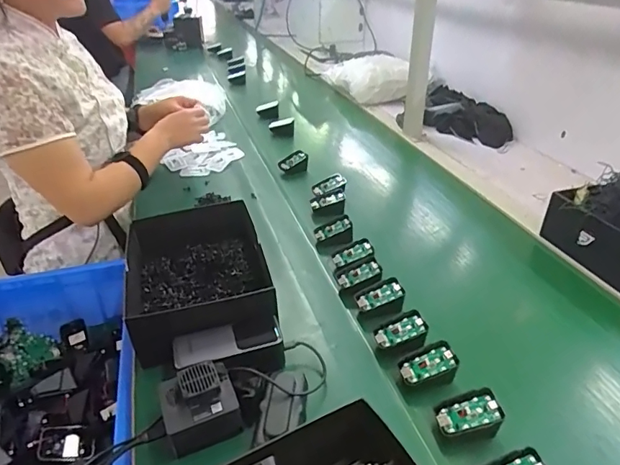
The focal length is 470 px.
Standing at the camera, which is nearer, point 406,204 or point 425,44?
point 425,44

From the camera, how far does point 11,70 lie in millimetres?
802

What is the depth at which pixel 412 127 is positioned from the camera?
1.266 m

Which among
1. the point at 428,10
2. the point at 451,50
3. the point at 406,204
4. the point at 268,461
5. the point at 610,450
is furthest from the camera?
the point at 451,50

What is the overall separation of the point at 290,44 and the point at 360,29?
51.5cm

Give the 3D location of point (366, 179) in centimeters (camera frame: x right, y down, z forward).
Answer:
(13.6, -12.7, 112.2)

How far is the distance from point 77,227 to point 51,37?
14.26 inches

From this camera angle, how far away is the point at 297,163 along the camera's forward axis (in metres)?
1.094

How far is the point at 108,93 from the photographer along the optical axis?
3.400 ft

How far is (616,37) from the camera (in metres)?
1.138

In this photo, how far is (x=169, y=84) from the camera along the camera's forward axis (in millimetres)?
1453

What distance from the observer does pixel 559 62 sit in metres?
1.250

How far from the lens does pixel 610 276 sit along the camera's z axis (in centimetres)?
72.4

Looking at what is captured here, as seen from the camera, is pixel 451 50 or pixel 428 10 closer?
pixel 428 10

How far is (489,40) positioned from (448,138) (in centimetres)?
33.0

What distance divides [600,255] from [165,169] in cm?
92.6

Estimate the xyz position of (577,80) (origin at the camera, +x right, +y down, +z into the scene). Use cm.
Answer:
(69.7, -39.8, 122.4)

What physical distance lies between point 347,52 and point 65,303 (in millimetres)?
1750

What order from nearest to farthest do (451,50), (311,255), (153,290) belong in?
(153,290) → (311,255) → (451,50)

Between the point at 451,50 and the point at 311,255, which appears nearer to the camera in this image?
the point at 311,255

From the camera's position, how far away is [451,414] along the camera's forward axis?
0.515m

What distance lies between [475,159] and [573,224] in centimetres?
45.5

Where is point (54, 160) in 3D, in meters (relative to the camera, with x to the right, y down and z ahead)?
(-0.447, -0.127, 0.819)
